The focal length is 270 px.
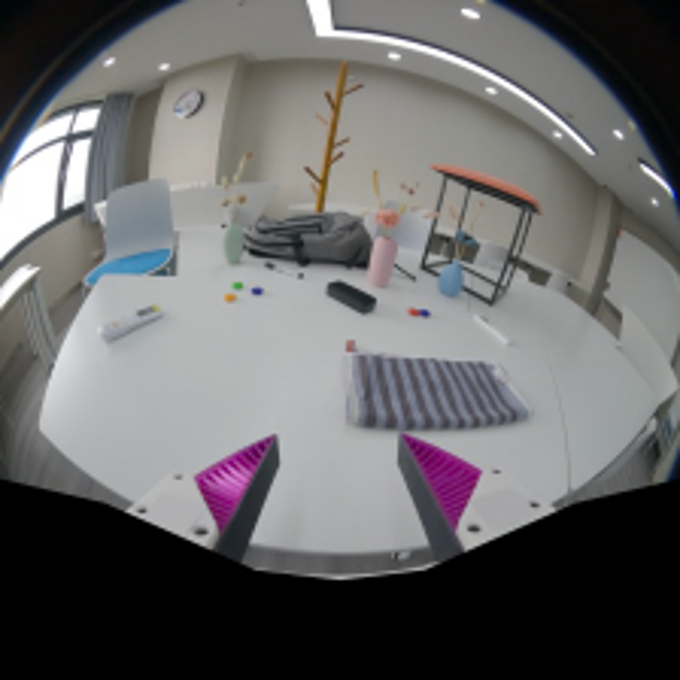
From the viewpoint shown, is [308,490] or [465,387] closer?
[308,490]

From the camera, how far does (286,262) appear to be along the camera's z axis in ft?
2.861

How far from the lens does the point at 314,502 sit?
25.8cm

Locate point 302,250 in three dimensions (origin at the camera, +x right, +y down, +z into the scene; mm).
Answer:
(-126, -291, 835)

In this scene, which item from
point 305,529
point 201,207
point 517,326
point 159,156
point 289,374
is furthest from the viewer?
point 159,156

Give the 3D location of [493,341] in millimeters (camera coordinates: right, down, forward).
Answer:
(419, 7, 643)

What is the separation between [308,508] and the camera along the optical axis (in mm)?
250

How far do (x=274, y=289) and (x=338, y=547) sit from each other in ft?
2.003

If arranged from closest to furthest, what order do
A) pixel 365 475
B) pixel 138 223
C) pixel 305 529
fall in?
pixel 305 529 → pixel 365 475 → pixel 138 223

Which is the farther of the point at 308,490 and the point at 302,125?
the point at 302,125

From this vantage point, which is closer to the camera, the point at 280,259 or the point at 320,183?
the point at 280,259

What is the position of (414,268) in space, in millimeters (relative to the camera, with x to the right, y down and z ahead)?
(308, -293, 1053)

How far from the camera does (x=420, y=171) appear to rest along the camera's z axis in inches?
92.58

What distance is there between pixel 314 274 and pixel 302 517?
703 millimetres

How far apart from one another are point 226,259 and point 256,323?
1.461ft

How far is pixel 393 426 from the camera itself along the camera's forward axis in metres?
0.365

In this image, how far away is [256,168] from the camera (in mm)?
2381

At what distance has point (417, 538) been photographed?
0.227 m

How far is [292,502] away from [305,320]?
39.5 cm

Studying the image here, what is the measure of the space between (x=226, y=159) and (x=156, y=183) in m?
1.764

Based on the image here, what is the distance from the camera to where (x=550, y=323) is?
2.946 feet

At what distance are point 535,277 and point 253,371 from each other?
402.3 centimetres

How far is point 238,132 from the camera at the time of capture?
6.843 feet
